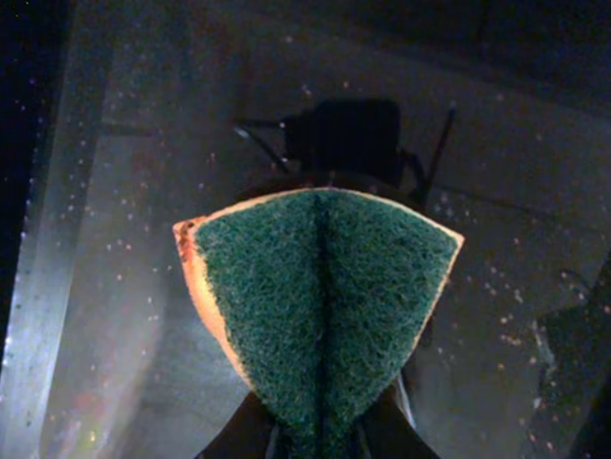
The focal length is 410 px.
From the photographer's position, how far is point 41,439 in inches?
5.22

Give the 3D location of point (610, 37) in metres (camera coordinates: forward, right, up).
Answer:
(0.099, 0.075, 0.047)

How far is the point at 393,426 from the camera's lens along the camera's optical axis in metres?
0.061

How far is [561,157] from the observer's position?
0.344ft

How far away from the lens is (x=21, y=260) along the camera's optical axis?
119mm

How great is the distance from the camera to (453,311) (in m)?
0.115

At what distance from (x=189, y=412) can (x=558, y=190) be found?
124 mm

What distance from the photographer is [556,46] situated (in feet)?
0.328

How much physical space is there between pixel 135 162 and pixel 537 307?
11.8 centimetres

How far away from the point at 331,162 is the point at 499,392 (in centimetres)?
8.3

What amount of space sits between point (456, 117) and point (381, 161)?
22mm

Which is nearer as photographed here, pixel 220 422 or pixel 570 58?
pixel 570 58

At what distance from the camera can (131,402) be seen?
128mm

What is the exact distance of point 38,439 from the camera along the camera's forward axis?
0.435 feet

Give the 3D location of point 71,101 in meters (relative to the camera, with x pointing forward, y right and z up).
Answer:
(0.111, -0.062, 0.034)

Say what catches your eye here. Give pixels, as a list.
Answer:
- green scouring sponge [315, 306]
